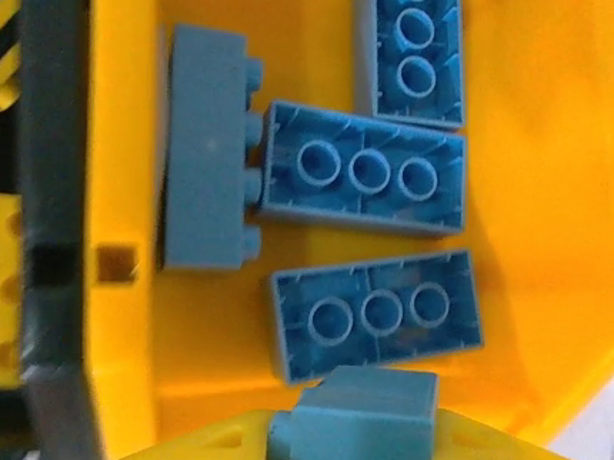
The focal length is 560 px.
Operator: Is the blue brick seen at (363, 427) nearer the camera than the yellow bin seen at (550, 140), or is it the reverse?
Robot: The blue brick is nearer the lens.
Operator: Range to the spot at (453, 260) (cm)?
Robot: It's about 17.2 centimeters away.
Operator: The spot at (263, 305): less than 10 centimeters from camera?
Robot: No
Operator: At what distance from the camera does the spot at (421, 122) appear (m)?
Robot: About 0.173 meters.
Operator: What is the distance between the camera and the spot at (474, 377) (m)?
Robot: 0.168 meters.
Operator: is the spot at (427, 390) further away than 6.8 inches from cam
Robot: No
